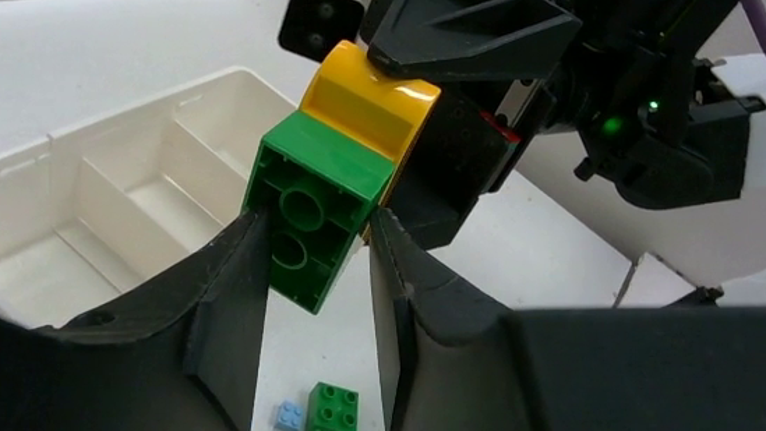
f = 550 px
Prompt: With col = 1 - int(2 * x / width), which index would the white tray at column 42, row 232 get, column 0 or column 1?
Response: column 1

Prompt: Considering only the green brick at column 324, row 180 and the green lego at column 334, row 406, is the green lego at column 334, row 406 in the background or the foreground?
Response: the background

